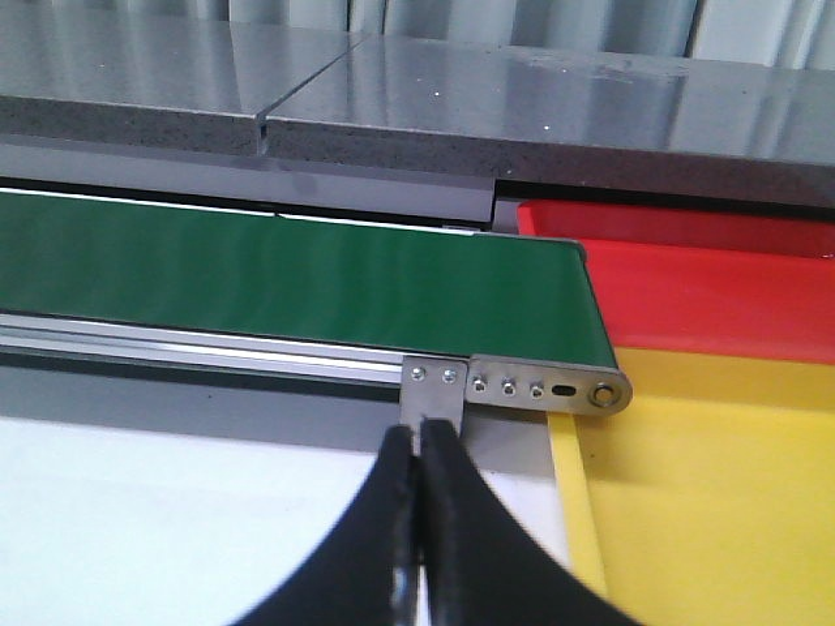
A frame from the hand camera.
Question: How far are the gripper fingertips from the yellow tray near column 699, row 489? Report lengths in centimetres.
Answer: 27.7cm

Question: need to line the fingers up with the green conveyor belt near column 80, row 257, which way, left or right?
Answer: Left

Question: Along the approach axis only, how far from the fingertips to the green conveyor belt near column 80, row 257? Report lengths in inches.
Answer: 10.8in

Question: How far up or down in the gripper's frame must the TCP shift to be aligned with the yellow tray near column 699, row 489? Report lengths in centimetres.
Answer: Down: 14.3cm

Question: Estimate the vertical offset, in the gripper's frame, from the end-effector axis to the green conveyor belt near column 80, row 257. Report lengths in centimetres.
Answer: Down: 4.3cm

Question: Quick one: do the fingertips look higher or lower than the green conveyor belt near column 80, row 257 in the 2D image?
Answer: Lower

